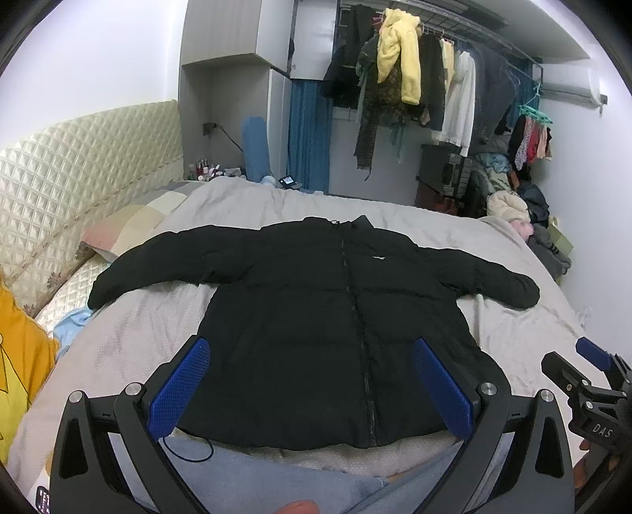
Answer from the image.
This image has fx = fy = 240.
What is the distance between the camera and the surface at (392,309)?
492 millimeters.

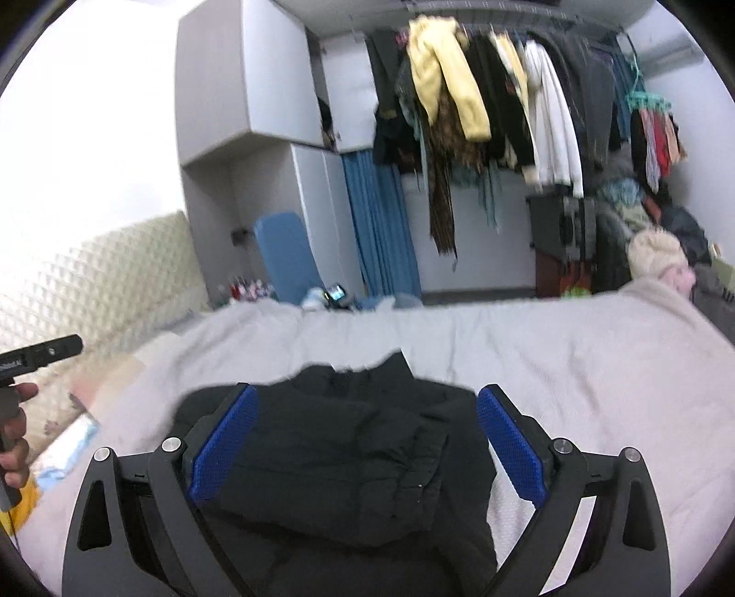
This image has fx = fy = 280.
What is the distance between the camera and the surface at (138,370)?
611 millimeters.

